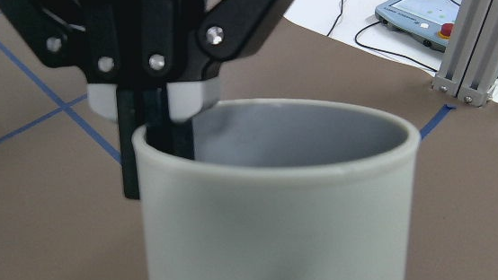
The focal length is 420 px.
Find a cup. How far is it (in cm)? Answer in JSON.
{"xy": [277, 230], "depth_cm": 10.6}
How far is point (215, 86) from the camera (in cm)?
14.5
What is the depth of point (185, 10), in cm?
13.3
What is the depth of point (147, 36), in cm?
13.1
